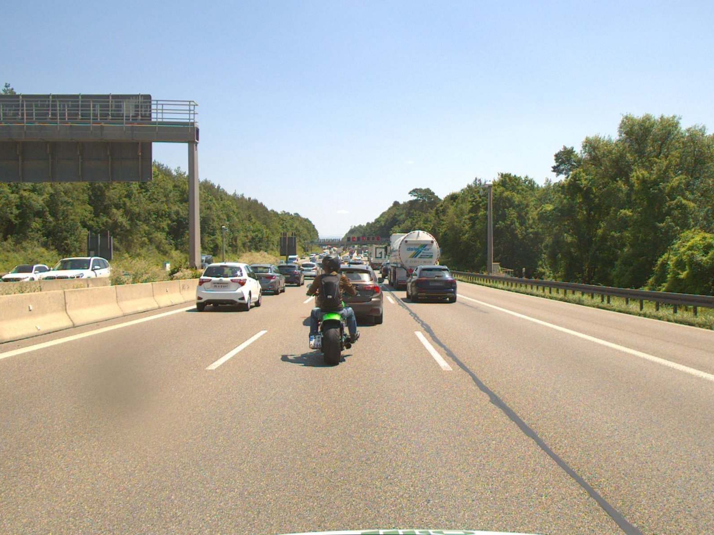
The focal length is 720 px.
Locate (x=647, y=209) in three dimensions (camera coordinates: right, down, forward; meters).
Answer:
(19.45, -3.72, 47.65)

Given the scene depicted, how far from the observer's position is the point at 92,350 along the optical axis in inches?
501

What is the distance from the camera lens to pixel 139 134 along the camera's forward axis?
33837 millimetres

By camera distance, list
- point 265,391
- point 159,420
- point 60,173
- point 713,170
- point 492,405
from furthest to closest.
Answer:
point 713,170, point 60,173, point 265,391, point 492,405, point 159,420

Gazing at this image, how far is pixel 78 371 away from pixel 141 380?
1365 mm

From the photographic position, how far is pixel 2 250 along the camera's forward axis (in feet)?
227

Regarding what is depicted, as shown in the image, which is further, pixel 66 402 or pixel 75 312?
pixel 75 312

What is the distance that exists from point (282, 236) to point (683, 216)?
44.6m

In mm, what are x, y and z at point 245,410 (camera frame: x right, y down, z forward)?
(-1165, 1422, 7570)

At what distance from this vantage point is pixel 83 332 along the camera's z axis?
51.7ft

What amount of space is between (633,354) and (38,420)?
9585 mm

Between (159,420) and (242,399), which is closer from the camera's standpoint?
(159,420)

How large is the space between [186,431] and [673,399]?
549 centimetres

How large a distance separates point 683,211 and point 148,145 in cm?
3437

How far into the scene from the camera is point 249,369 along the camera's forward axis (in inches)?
411

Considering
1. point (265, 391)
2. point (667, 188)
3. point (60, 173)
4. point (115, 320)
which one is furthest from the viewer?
point (667, 188)

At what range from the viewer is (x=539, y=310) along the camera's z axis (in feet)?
80.6

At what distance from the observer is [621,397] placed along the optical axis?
331 inches

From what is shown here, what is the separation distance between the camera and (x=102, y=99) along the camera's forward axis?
35224mm

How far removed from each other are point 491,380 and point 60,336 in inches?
371

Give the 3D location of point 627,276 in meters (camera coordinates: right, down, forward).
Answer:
(17.68, 0.58, 46.64)

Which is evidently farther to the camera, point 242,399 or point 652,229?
point 652,229

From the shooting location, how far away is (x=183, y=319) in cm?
1962
